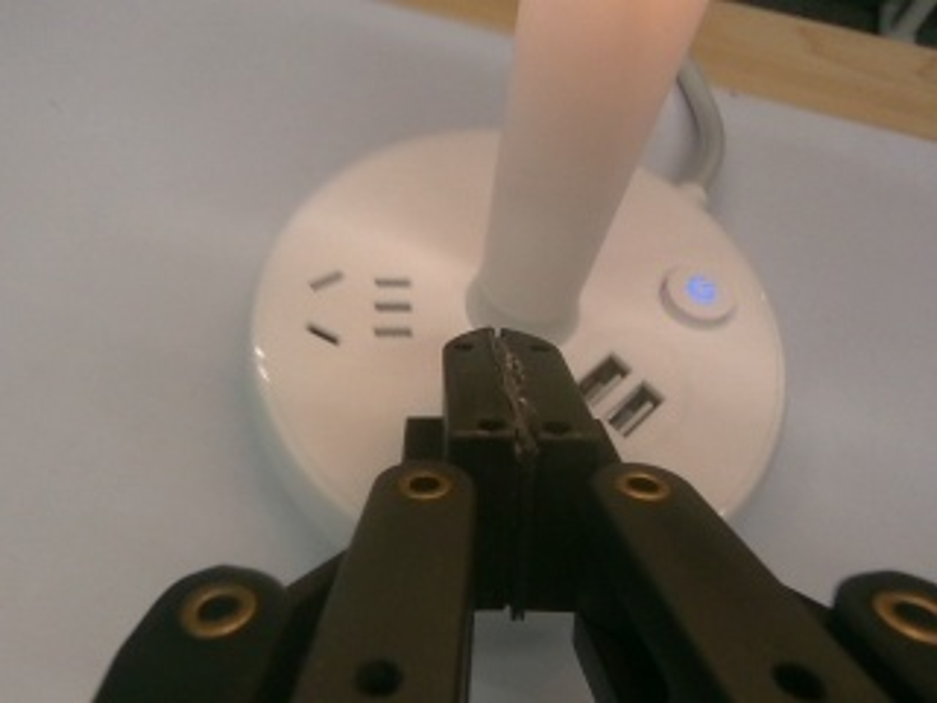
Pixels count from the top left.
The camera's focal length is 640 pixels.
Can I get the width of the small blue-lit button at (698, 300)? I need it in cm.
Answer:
about 1.5 centimetres
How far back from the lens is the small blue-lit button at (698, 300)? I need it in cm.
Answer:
about 13.9 centimetres
